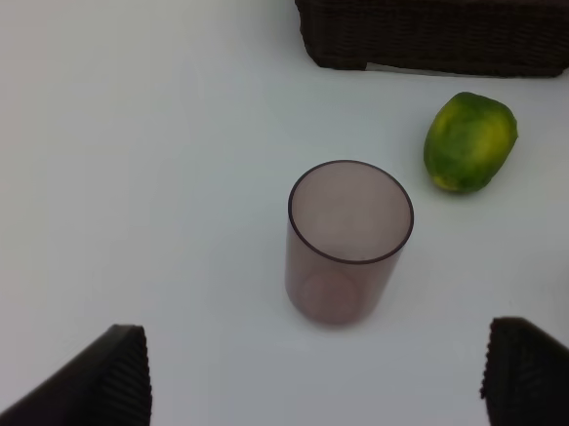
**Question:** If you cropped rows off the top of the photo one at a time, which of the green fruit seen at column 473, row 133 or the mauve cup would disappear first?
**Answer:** the green fruit

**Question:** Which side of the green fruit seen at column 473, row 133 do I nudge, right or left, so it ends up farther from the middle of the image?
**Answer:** left

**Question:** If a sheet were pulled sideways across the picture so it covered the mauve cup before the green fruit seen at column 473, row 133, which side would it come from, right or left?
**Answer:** left

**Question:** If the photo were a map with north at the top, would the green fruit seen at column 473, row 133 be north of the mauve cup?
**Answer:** yes

